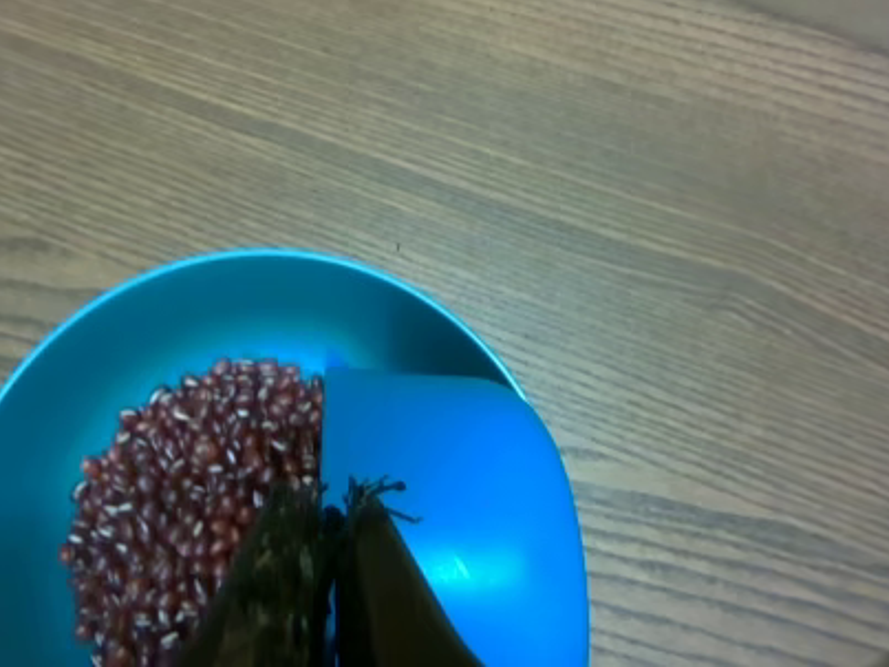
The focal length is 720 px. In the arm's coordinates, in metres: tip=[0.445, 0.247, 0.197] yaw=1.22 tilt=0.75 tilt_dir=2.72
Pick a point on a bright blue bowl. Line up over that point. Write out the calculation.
Bright blue bowl: at (296, 305)
Where the gripper would land: (309, 513)
Gap right in the image ≈ -0.007 m
Gap up in the image ≈ 0.065 m
Image right, in the arm's axes = (cos(yaw), sin(yaw)) = (cos(1.22), sin(1.22)) = (0.344, 0.939)
Image up, in the arm's axes = (-sin(yaw), cos(yaw)) = (-0.939, 0.344)
Move = gap right × image right + gap up × image up = -0.007 × (0.344, 0.939) + 0.065 × (-0.939, 0.344) = (-0.063, 0.016) m
Target = tip + move = (0.445, 0.247) + (-0.063, 0.016) = (0.382, 0.263) m
Distance to move = √((-0.063)² + 0.016²) = 0.065 m
Already lined up (within 0.02 m)? 0.065 ≥ 0.02, so no
